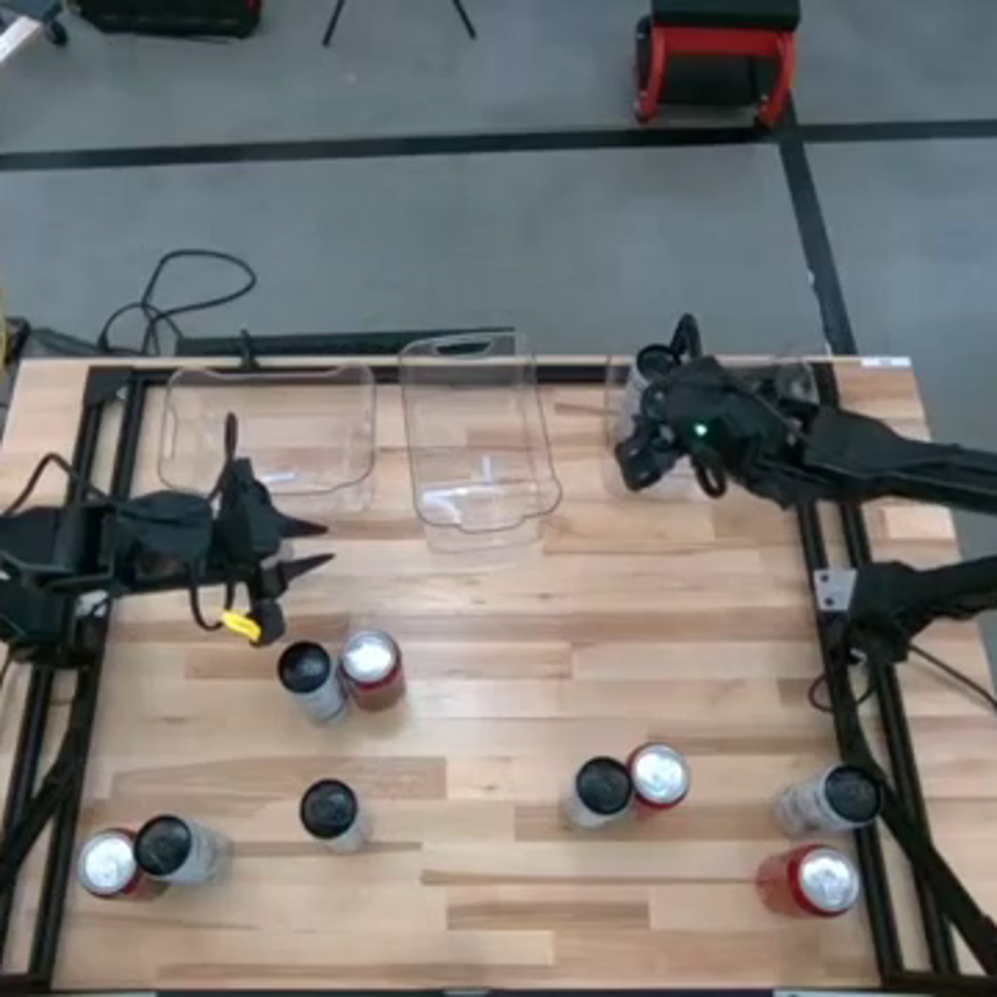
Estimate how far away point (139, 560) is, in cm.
75.5
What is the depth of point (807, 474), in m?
0.739
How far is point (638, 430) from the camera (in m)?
0.883
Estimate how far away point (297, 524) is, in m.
0.887
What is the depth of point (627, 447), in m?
0.874
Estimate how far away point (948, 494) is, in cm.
70.7
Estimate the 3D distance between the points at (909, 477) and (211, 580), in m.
0.613
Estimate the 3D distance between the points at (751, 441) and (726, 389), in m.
0.055
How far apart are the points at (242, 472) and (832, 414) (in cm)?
54.0
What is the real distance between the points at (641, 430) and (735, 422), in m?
0.135
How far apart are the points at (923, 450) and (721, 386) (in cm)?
16.9
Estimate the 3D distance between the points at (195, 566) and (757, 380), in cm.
57.8
